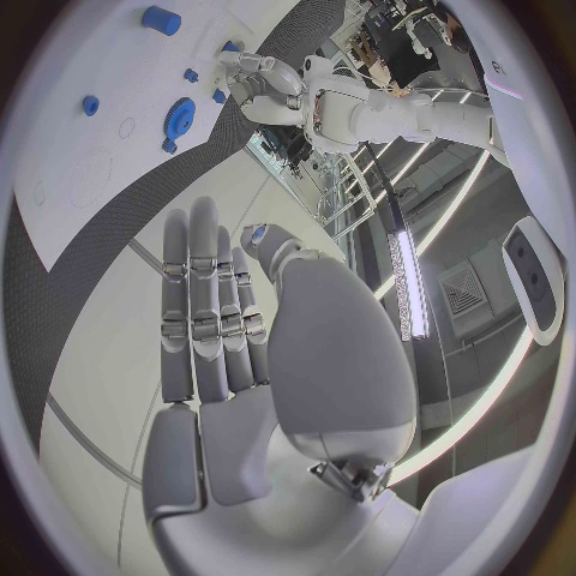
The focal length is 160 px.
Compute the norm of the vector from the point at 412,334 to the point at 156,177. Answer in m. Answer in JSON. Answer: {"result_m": 0.794}
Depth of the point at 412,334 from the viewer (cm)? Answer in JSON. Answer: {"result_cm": 44.5}
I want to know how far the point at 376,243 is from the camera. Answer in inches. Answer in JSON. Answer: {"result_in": 83.9}
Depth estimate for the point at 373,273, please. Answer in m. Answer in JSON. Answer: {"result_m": 2.001}
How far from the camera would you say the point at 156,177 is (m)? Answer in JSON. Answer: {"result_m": 0.236}
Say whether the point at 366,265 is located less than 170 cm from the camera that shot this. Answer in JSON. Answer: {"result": false}
